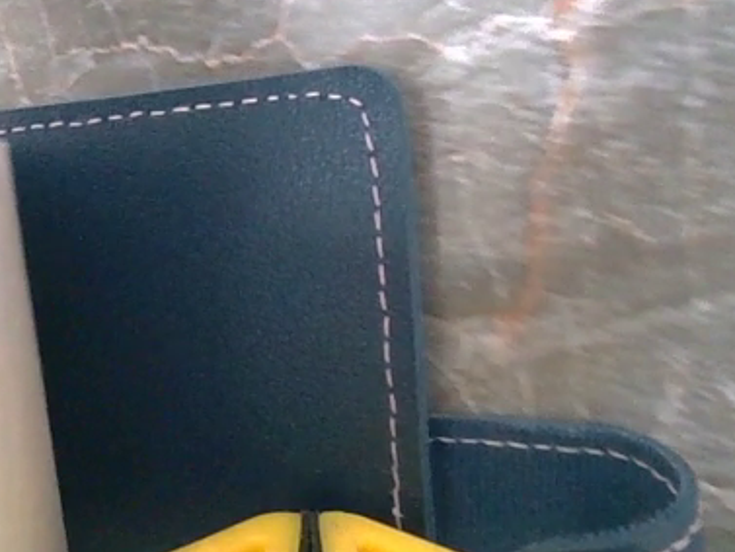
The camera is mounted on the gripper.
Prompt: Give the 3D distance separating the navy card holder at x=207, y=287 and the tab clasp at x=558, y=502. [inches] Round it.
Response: 2 inches.

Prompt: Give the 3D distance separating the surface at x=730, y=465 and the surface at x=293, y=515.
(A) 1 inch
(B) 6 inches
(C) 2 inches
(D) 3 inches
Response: (C) 2 inches

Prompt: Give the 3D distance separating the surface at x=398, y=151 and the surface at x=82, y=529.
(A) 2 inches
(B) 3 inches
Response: (B) 3 inches

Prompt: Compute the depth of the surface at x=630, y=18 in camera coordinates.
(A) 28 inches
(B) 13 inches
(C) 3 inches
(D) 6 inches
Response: (C) 3 inches

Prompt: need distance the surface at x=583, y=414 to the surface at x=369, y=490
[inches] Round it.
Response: 1 inch.

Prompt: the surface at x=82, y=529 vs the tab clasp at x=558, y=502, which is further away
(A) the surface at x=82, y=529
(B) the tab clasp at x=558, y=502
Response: (A) the surface at x=82, y=529

